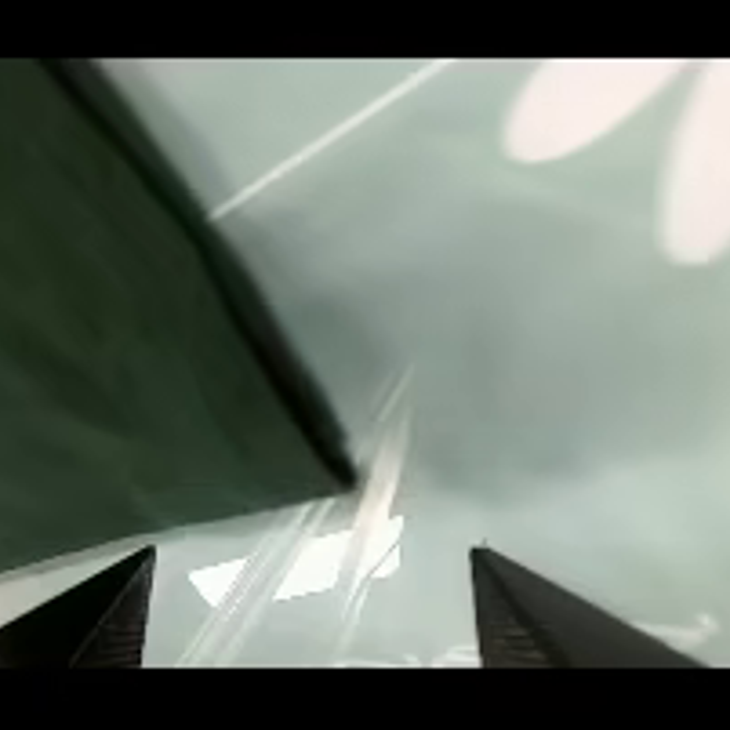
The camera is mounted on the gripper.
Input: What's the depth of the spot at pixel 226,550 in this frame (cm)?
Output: Roughly 23.1 cm.
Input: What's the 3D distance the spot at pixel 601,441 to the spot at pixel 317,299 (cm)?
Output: Roughly 6.5 cm.
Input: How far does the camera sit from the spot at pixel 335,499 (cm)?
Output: Roughly 20.6 cm.
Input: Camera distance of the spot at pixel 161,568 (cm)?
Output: Roughly 24.7 cm.
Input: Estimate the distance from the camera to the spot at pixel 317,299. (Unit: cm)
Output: Roughly 17.8 cm.
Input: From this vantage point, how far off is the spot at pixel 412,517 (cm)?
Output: Roughly 20.0 cm.
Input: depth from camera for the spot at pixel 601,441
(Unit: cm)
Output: Roughly 17.2 cm.
